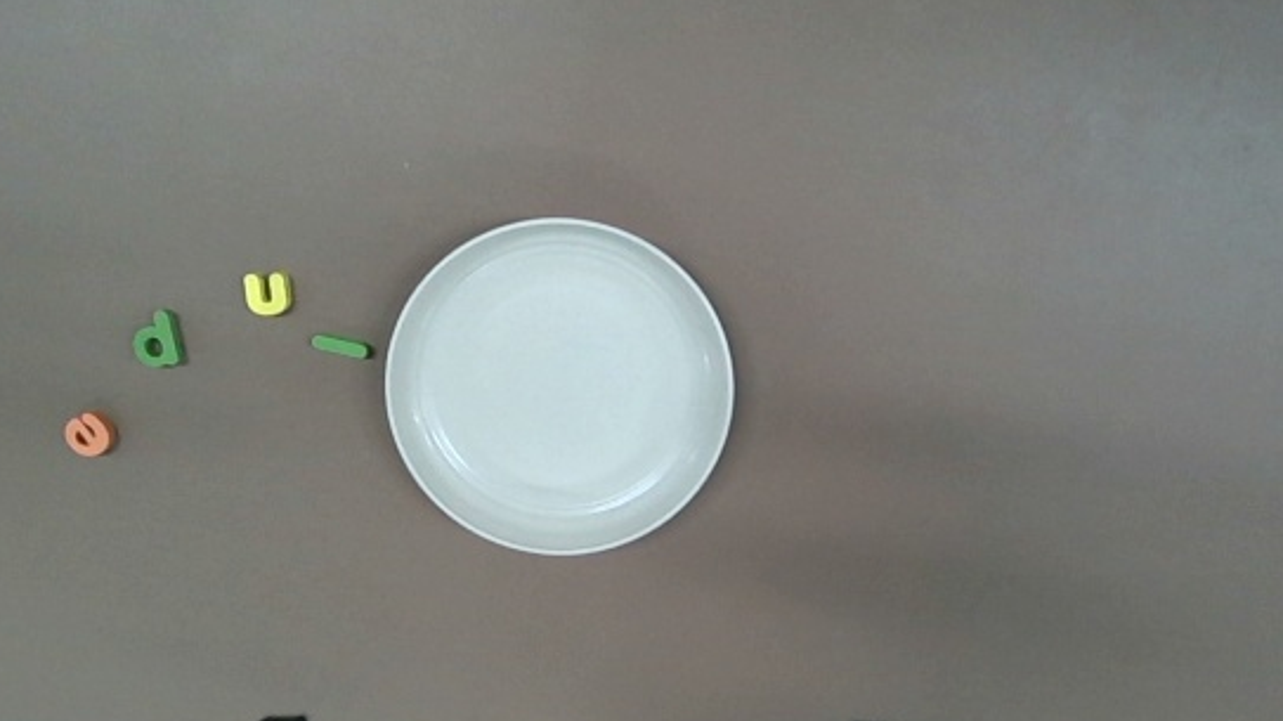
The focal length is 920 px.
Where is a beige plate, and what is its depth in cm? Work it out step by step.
Pixel: (563, 388)
Opposite edges: (386, 386), (733, 386)
Size in pixels = 733 - 386 = 347 px
True size ≈ 20.1 cm
Depth = focal length * true size / size in pixels = 920 * 20.1 / 347 = 53.3 cm
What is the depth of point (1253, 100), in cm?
51.2
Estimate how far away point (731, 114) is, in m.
0.513
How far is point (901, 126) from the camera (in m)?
0.514
